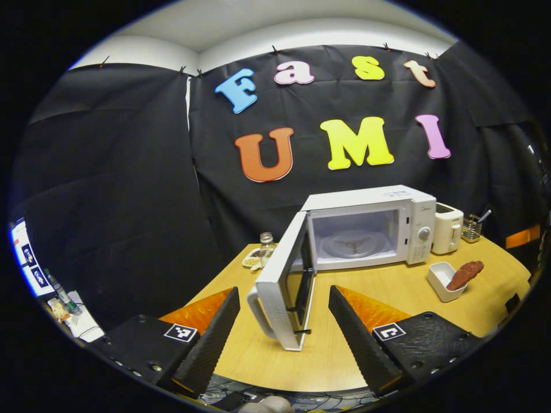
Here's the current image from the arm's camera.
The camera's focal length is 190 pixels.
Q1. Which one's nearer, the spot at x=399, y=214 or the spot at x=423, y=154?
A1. the spot at x=399, y=214

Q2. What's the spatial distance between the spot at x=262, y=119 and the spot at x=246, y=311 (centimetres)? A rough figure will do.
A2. about 95 cm

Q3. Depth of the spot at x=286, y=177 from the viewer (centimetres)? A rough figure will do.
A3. about 89 cm

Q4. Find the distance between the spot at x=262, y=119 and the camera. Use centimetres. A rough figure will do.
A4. about 86 cm

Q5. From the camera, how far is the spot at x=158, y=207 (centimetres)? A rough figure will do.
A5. about 74 cm

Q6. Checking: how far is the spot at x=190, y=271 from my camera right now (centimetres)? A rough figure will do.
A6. about 84 cm

